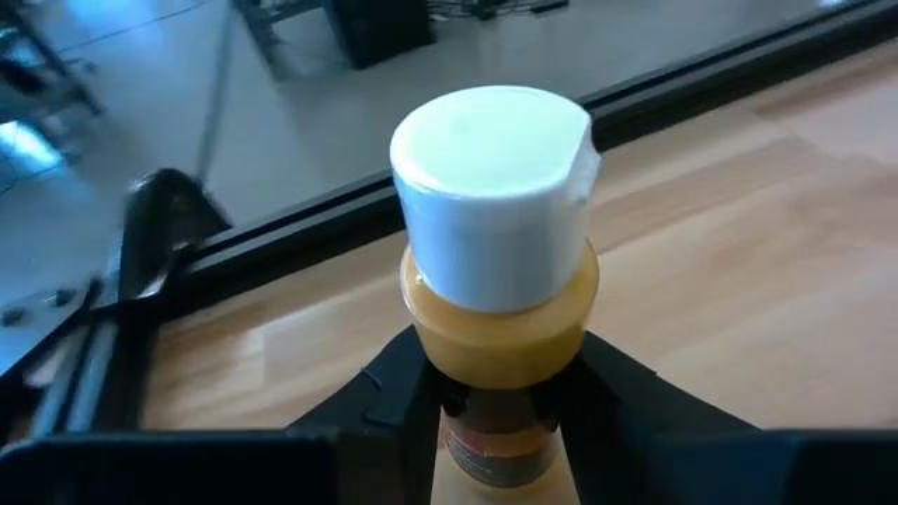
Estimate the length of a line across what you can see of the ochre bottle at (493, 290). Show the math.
Actual size ~ 3.1 cm
Endpoints: (405, 298), (598, 282)
Size in pixels = sqrt((598 - 405)**2 + (298 - 282)**2) = 194 px
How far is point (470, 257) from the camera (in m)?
0.056
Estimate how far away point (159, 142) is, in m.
2.257
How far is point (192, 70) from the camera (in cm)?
280.7
